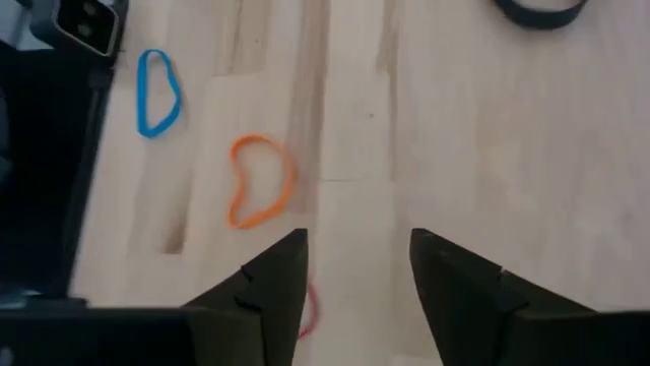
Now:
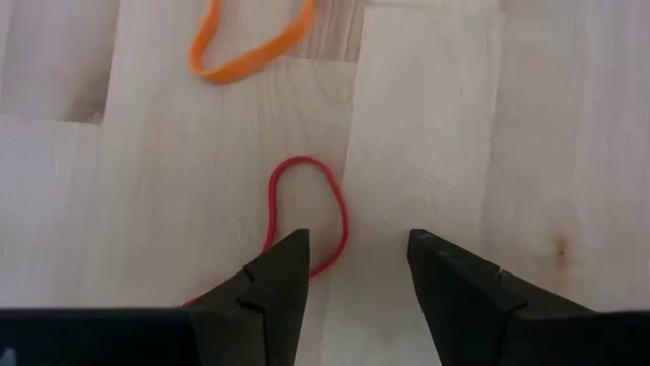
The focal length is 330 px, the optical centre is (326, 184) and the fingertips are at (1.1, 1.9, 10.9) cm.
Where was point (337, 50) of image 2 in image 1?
[306, 207]
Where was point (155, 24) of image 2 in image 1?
[210, 198]
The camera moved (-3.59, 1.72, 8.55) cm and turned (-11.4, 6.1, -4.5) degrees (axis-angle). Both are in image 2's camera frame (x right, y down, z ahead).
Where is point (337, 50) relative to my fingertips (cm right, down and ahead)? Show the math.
Same point in image 1: (306, 207)
Lens distortion: small
Without the rotation = (306, 207) rotated by (11.4, -6.1, 4.5) degrees = (271, 138)
Disparity in y = 138 - 50 = 88 px
Pixels from centre = 138 - 184 = -46 px
Depth = (focal length * move down - pixels from centre * move ahead) / disparity = (330 * 1.72 - (-46) * 8.55) / 88 = (567.6 - (-393.3)) / 88 = 960.9 / 88 = 10.9 cm
Right of the camera = (x - centre x) * depth / focal length = (337 - 326) * 10.9 / 330 = 0.4 cm
Down from the camera = (y - centre y) * depth / focal length = (50 - 184) * 10.9 / 330 = -4.4 cm
From the fingertips = (right, down, depth) - fingertips = (0.4, -4.4, 10.9) - (1.1, 1.9, 10.9) = (-0.7, -6.3, 0.0) cm
Is that point where the fingertips would close? no
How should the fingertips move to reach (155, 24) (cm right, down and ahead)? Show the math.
Same point in image 1: (210, 198)
Lens distortion: small
Without the rotation = (210, 198) rotated by (11.4, -6.1, 4.5) degrees = (169, 120)
Disparity in y = 120 - 24 = 96 px
Pixels from centre = 120 - 184 = -64 px
Depth = (focal length * move down - pixels from centre * move ahead) / disparity = (330 * 1.72 - (-64) * 8.55) / 96 = (567.6 - (-547.2)) / 96 = 1114.8 / 96 = 11.6 cm
Right of the camera = (x - centre x) * depth / focal length = (155 - 326) * 11.6 / 330 = -6.0 cm
Down from the camera = (y - centre y) * depth / focal length = (24 - 184) * 11.6 / 330 = -5.6 cm
From the fingertips = (right, down, depth) - fingertips = (-6.0, -5.6, 11.6) - (1.1, 1.9, 10.9) = (-7.1, -7.5, 0.7) cm
Is that point where the fingertips would close? no
